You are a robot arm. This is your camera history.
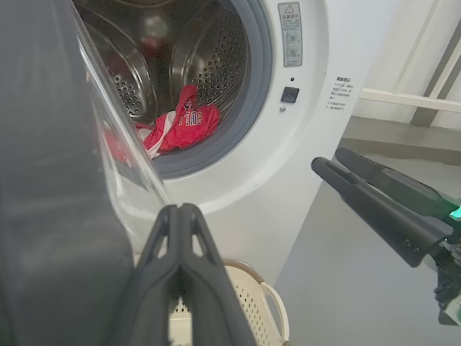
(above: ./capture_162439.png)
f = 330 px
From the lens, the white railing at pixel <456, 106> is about 157 cm away.
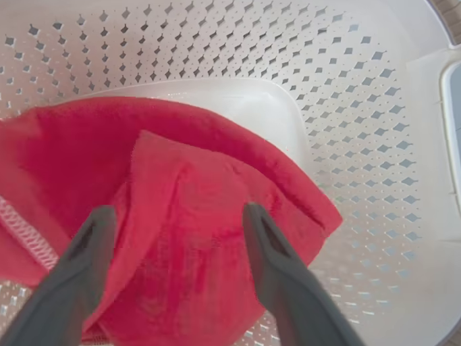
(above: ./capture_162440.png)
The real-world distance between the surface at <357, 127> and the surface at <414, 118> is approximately 3 cm.
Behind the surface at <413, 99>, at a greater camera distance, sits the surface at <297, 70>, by 4 cm.
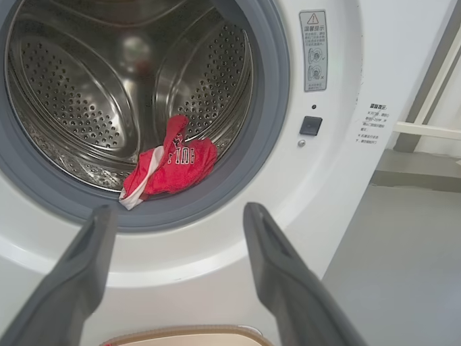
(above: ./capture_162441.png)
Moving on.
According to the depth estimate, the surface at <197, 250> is 45 cm from the camera.
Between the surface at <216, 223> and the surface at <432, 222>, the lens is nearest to the surface at <216, 223>.
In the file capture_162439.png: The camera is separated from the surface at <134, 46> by 75 cm.
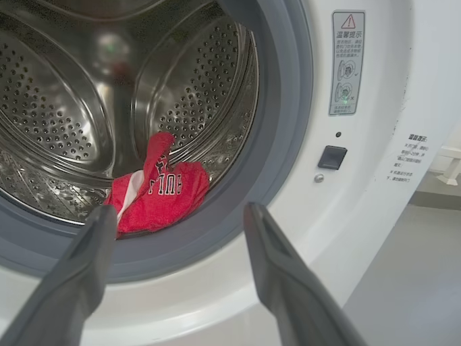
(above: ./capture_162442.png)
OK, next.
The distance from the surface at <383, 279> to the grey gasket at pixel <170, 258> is 87 cm.
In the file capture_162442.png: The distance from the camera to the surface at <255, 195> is 31 cm.
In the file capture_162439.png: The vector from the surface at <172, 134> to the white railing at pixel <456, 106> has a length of 149 cm.
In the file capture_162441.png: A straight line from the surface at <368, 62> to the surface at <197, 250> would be 30 cm long.
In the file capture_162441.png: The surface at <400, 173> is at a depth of 148 cm.
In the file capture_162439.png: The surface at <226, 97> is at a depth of 57 cm.
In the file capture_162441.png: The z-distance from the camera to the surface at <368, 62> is 36 cm.
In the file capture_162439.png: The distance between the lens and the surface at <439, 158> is 158 cm.
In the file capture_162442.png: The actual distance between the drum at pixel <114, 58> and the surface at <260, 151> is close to 38 cm.
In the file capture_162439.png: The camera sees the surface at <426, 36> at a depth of 151 cm.
